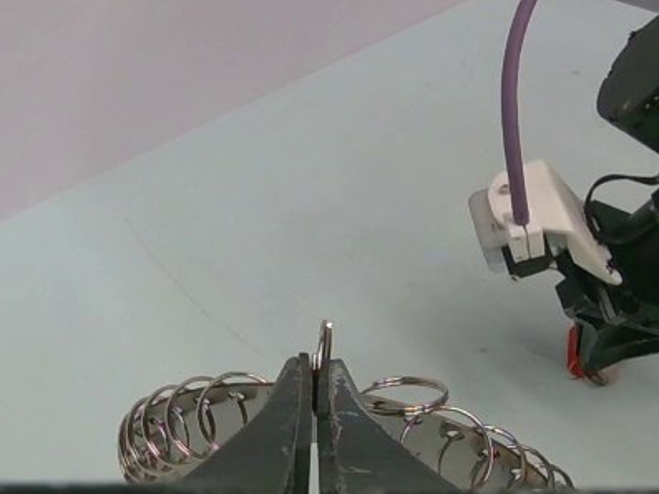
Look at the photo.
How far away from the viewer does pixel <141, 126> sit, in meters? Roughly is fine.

0.74 meters.

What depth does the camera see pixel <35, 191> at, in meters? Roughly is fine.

0.70 meters.

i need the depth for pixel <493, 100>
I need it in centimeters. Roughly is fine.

73 centimeters.

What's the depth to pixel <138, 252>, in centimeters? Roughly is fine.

62 centimeters.

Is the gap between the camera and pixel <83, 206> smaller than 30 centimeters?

Nope.

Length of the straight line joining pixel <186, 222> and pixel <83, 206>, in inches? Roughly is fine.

5 inches.

